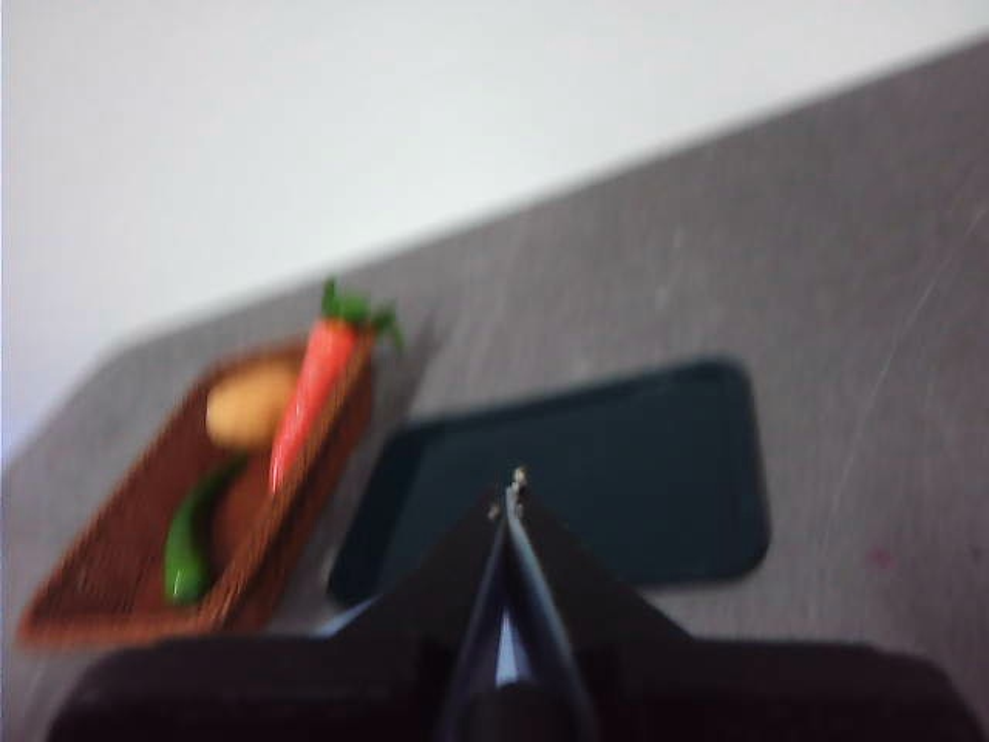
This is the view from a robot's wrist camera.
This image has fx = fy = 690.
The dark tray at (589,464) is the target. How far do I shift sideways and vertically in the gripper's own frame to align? You'd move 50 mm right and 138 mm down.
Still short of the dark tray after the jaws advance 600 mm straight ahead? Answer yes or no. no
